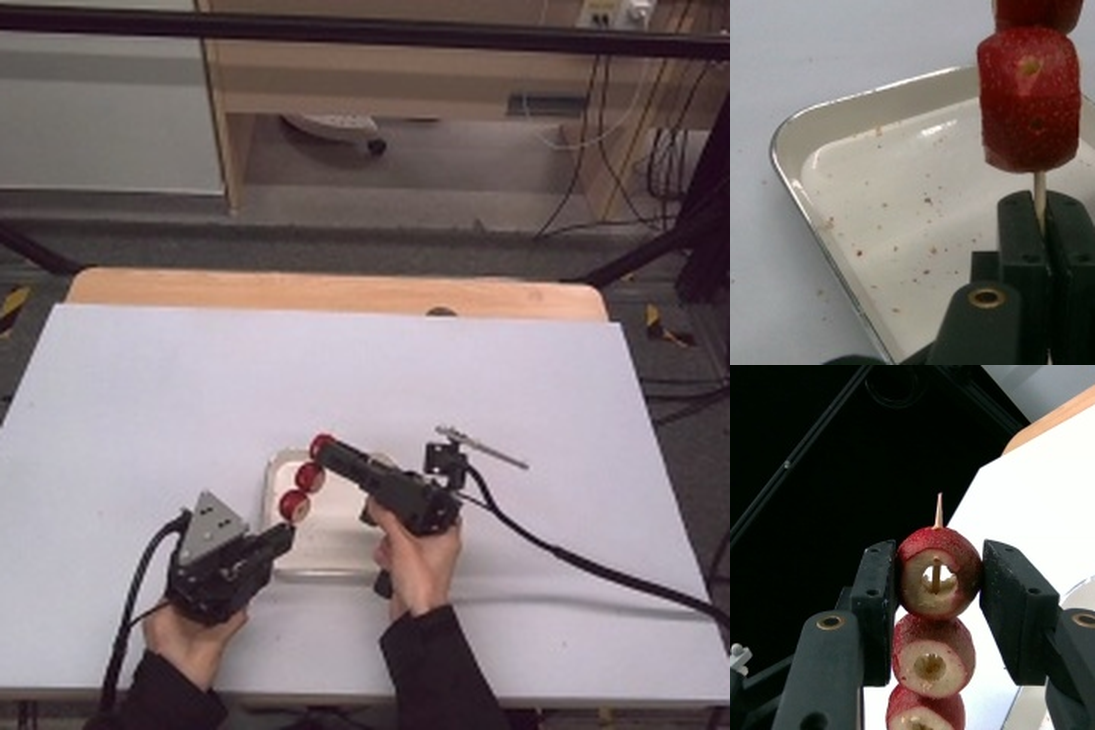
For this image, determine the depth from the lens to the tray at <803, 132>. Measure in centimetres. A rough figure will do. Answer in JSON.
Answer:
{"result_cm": 20}
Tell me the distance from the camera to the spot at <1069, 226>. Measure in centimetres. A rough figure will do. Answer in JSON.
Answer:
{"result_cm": 8}
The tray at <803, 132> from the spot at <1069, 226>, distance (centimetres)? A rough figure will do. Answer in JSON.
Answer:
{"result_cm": 15}
